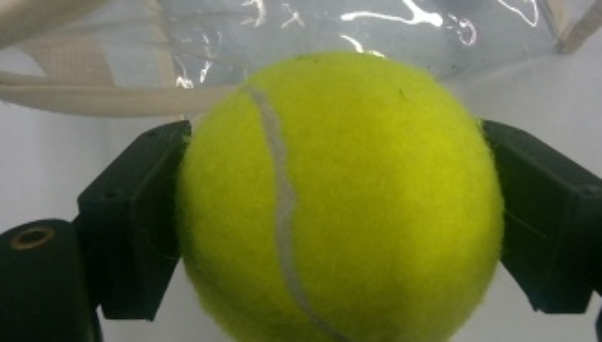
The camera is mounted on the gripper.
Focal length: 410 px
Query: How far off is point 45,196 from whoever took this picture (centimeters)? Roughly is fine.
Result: 24
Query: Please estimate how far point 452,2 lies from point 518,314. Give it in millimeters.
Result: 185
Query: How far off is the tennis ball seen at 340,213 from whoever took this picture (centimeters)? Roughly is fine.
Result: 7
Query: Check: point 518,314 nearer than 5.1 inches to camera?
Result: No
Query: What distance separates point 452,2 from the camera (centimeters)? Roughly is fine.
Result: 25
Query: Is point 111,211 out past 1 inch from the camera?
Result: Yes
